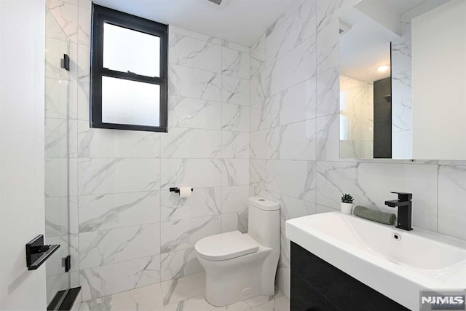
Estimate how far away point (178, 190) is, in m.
1.900
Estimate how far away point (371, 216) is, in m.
0.984
